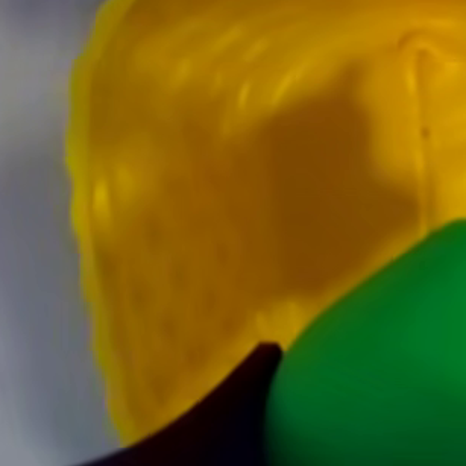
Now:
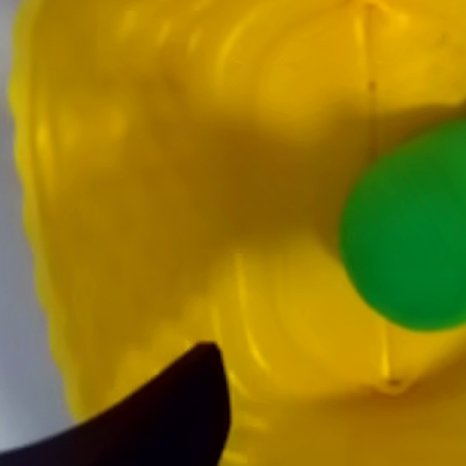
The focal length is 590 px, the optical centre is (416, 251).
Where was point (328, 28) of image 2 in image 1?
[380, 74]
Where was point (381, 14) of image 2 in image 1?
[433, 60]
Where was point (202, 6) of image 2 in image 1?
[254, 55]
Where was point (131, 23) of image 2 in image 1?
[185, 74]
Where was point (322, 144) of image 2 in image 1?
[376, 191]
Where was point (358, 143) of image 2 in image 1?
[413, 189]
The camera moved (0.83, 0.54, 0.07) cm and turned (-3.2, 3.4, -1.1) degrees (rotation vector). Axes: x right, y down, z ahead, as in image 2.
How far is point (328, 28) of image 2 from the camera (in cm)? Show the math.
Same point in image 1: (380, 74)
Lens distortion: too large to triangulate
Depth ≈ 21.7 cm
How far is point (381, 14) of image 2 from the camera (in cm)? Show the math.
Same point in image 1: (433, 60)
Lens distortion: too large to triangulate
Depth ≈ 21.8 cm
